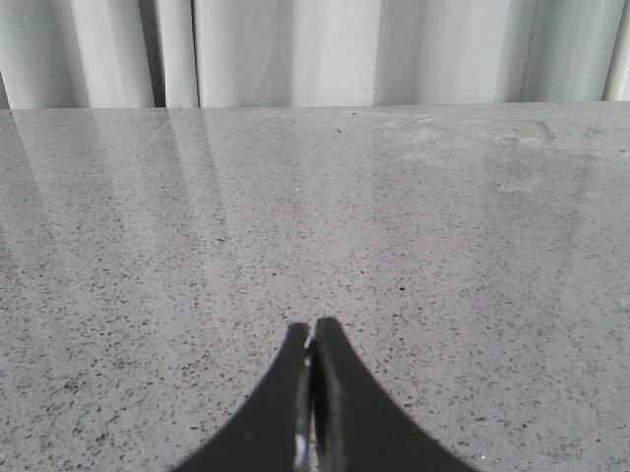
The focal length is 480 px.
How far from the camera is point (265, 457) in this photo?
6.3 cm

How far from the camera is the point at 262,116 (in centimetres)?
60.5

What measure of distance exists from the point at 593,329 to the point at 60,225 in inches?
13.38

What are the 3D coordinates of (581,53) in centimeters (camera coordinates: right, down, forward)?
(34.0, -21.6, 61.6)

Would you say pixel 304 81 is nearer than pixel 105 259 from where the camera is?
No

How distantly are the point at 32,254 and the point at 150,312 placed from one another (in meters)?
0.112

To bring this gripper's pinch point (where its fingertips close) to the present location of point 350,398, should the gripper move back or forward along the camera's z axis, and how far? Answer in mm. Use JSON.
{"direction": "back", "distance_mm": 38}

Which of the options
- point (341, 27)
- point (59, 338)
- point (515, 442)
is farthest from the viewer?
point (341, 27)

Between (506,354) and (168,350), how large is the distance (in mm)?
158

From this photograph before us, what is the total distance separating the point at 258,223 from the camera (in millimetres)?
346

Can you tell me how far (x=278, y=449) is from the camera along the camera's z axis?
0.212 feet

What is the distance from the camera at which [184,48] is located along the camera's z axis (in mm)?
614

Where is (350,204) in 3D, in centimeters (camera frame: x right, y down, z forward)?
(3.0, -1.6, 37.3)

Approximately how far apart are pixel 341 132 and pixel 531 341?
1.164 ft

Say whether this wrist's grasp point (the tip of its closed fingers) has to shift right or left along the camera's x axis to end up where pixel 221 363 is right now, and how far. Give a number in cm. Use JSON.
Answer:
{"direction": "left", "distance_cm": 4.4}

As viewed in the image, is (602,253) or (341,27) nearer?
(602,253)

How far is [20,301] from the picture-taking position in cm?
26.9

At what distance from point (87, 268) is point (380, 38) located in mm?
461

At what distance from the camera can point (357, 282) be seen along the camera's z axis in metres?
0.278

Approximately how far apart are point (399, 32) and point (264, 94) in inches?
7.50

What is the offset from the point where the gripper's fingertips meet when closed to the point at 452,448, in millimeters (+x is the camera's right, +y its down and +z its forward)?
(49, 52, 66)

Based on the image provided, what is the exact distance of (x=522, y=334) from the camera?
23.6 centimetres

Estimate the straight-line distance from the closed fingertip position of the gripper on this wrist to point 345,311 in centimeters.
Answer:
14.0

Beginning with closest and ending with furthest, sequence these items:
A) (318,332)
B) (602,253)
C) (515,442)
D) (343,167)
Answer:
(318,332)
(515,442)
(602,253)
(343,167)

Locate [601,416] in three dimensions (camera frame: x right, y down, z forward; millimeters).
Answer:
(115, 76, 193)

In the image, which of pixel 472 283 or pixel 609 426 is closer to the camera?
pixel 609 426

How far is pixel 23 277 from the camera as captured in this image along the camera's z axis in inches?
11.42
